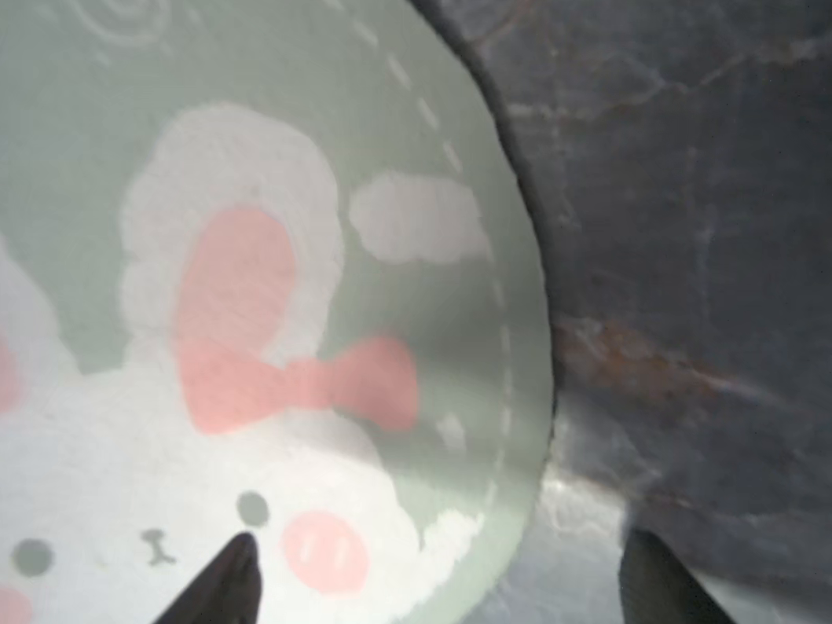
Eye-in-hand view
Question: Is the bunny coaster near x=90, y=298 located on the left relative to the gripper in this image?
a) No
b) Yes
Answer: b)

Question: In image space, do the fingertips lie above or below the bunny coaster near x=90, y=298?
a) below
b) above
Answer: a)

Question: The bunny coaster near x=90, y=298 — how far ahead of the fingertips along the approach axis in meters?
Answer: 0.024 metres.

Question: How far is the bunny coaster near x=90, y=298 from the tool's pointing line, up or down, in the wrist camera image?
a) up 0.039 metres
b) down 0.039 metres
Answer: a)

